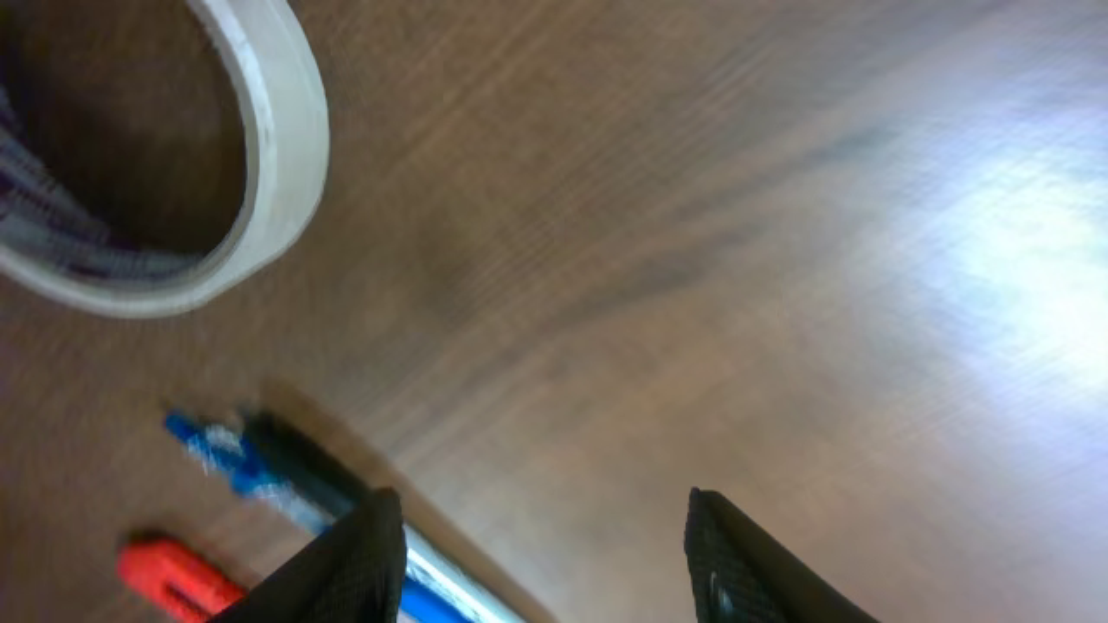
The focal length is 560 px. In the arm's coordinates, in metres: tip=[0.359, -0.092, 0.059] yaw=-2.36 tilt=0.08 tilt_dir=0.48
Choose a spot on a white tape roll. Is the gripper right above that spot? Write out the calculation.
White tape roll: at (63, 256)
Where the gripper would land: (569, 338)
Gap right in the image ~ -0.125 m
Gap up in the image ~ 0.027 m
Image right, in the arm's axes = (cos(yaw), sin(yaw)) = (cos(-2.36), sin(-2.36)) = (-0.710, -0.704)
Image up, in the arm's axes = (-sin(yaw), cos(yaw)) = (0.704, -0.710)
Move = gap right * image right + gap up * image up = -0.125 * (-0.710, -0.704) + 0.027 * (0.704, -0.710) = (0.108, 0.069) m
New position = tip + move = (0.359, -0.092) + (0.108, 0.069) = (0.467, -0.023) m
Distance to move = sqrt(0.108**2 + 0.069**2) = 0.128 m
Lined up (within 0.02 m)? 0.128 >= 0.02, so no
